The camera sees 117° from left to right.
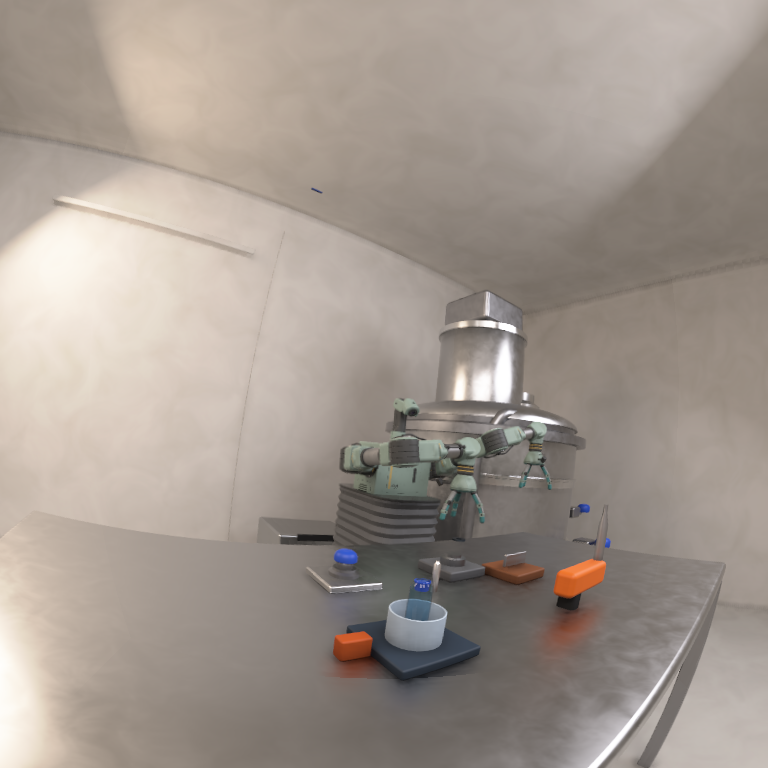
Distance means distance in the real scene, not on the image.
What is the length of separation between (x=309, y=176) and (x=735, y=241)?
3688 mm

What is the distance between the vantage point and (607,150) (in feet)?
5.849

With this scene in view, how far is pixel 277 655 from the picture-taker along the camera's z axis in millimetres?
398

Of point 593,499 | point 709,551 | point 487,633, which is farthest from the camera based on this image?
point 593,499

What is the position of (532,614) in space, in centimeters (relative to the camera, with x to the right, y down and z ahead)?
(29.7, 46.1, 61.2)

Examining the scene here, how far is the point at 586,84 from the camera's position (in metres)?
1.361

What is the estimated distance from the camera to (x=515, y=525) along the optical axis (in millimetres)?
1758

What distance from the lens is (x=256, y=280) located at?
2819 millimetres

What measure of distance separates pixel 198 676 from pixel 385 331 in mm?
3290

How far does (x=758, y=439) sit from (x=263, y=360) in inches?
167.13

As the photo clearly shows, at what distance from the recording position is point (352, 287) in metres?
3.317

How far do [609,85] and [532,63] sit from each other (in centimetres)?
45.2

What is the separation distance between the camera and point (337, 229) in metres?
3.275

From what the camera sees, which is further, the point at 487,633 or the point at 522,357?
the point at 522,357

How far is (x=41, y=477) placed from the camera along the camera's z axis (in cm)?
177.1

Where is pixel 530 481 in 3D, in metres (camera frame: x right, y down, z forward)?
(0.757, 0.504, 1.794)

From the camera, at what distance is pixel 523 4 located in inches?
39.43

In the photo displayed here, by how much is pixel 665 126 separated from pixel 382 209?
2.280 metres

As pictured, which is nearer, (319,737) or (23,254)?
(319,737)

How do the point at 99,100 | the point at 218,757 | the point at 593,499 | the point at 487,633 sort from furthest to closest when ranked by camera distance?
1. the point at 593,499
2. the point at 99,100
3. the point at 487,633
4. the point at 218,757

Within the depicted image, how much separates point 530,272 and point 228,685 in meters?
3.974

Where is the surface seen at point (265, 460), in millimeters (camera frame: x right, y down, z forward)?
(-912, 589, 2751)

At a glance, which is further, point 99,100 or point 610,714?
point 99,100
